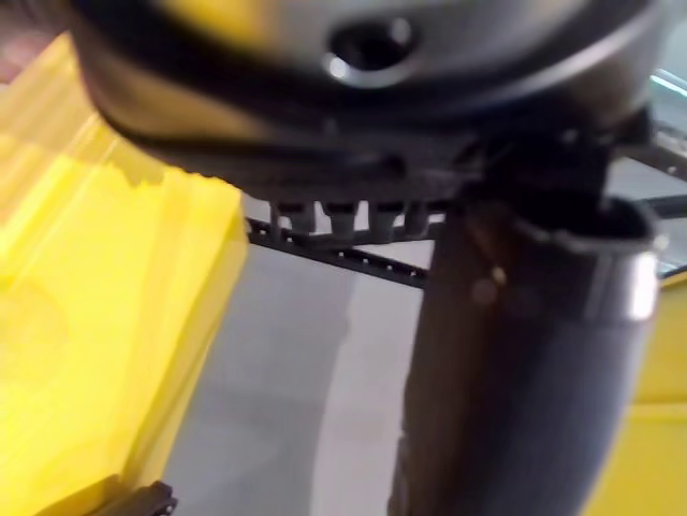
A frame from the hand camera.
Operator: Along the optical axis, what's the offset from the spot at <417, 393> to the spot at <77, 92> (inches)? Use a full sentence.
Robot: From the camera, the spot at <77, 92> is more distant than the spot at <417, 393> by 2.8 inches.
Operator: By what amount is the spot at <64, 148> deeper than the spot at <245, 116> (inches)? Use a full sentence.
Robot: Subtracting the depth of the spot at <245, 116> from that of the spot at <64, 148> gives 3.4 inches.
Operator: Camera-to-spot at <428, 442> range (inches)? Use a full sentence.
Robot: The z-distance from the camera to the spot at <428, 442> is 2.6 inches.
Operator: Could you work out the distance between the spot at <245, 116> and the spot at <68, 361> (inches)? Use a full sentence.
Robot: The spot at <68, 361> lies at a distance from the spot at <245, 116> of about 8.4 inches.
Operator: Is the spot at <68, 361> or is the spot at <15, 406> the farther one from the camera? Use a full sentence.
Robot: Between the spot at <68, 361> and the spot at <15, 406>, the more distant from the lens is the spot at <68, 361>.
Operator: Using depth, how far is the spot at <77, 92> from the spot at <64, 148> (inches)? Use a full sentence.
Robot: The real-world distance between the spot at <77, 92> and the spot at <64, 148> is approximately 1.1 inches.
